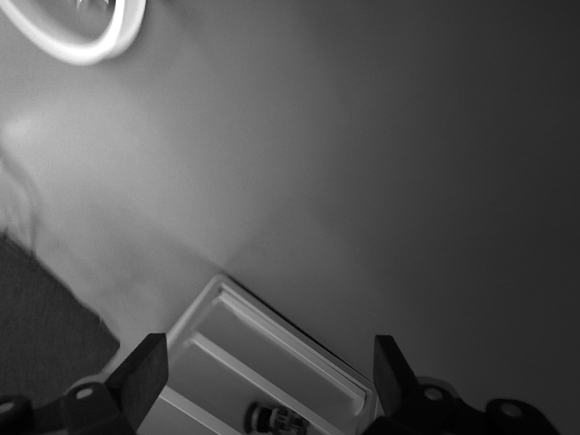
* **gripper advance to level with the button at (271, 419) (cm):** 25.8
